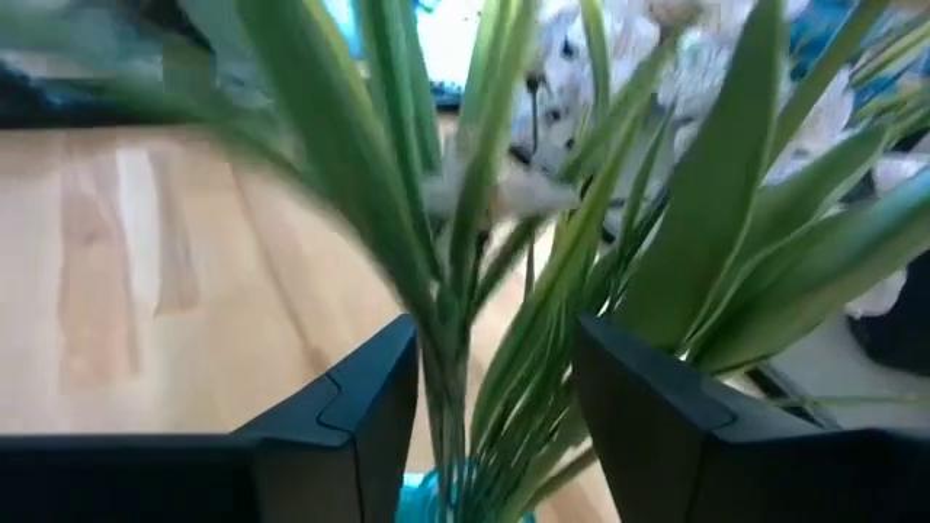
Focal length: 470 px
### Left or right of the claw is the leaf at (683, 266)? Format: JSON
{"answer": "right"}

